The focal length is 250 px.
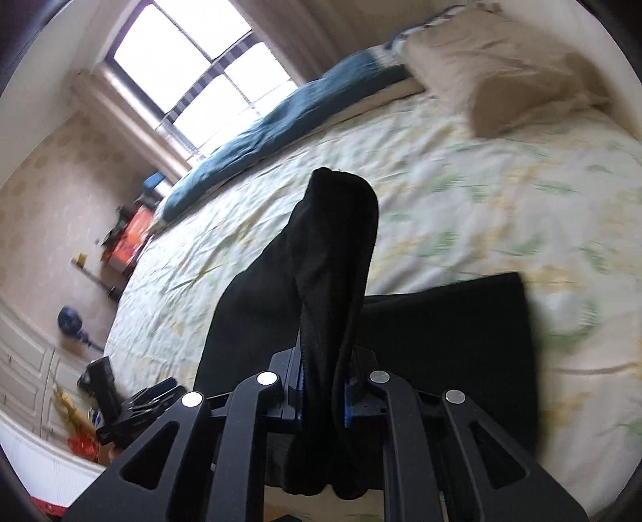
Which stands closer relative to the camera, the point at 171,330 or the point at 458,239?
the point at 458,239

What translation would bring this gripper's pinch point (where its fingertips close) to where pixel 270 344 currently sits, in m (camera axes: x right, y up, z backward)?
(-0.056, -0.036, -0.106)

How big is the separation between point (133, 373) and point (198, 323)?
35.4 centimetres

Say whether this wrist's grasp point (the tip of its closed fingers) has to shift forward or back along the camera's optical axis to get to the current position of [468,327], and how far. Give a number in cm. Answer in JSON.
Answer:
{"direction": "forward", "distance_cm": 4.3}

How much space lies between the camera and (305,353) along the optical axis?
0.310ft

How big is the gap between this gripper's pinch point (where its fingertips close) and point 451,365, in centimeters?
10.7

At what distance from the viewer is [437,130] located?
0.367 metres

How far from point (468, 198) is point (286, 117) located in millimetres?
700

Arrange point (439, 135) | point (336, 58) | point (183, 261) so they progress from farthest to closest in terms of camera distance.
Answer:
point (336, 58)
point (183, 261)
point (439, 135)

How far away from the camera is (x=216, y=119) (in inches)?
60.17

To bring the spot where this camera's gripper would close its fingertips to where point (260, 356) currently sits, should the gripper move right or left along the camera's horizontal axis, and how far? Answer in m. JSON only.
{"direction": "left", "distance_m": 0.068}

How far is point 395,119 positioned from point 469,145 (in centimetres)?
24.0

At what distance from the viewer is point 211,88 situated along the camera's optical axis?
128.9cm

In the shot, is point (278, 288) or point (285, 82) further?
point (285, 82)

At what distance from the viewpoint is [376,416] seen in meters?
0.067

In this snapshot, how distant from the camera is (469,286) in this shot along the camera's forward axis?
0.605ft

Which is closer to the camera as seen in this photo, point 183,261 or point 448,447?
point 448,447

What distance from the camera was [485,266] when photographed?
0.651 feet

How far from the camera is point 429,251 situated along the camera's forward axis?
247 mm

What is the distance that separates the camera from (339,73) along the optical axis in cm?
60.7

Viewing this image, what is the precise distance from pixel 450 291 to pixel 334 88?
27.49 inches

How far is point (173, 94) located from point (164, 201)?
1078 mm

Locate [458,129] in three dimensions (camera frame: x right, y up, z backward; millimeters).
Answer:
(232, 247, -335)

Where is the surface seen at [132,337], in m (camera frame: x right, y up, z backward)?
(-0.661, -0.223, -0.632)

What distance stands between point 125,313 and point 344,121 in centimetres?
115.4

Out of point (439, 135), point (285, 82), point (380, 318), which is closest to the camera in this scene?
point (380, 318)

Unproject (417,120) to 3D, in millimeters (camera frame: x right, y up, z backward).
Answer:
(191, 316, -424)
